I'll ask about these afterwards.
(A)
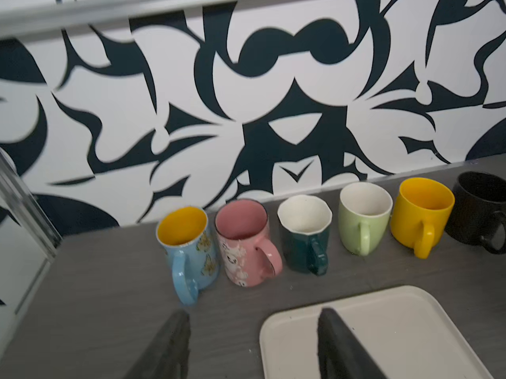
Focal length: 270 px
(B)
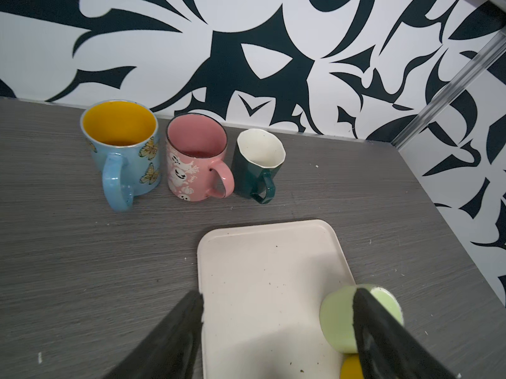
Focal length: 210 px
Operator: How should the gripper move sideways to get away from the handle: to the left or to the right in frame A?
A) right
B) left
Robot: B) left
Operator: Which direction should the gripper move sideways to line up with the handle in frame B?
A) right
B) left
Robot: B) left
